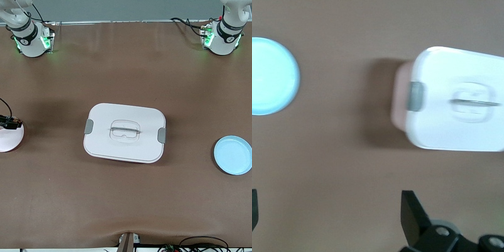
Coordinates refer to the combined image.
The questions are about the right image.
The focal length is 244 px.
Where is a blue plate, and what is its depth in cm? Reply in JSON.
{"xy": [256, 76], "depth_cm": 59.6}
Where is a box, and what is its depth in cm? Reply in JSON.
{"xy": [465, 100], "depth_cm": 57.8}
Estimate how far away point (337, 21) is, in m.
0.635
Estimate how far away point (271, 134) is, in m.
0.629
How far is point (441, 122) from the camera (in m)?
0.570
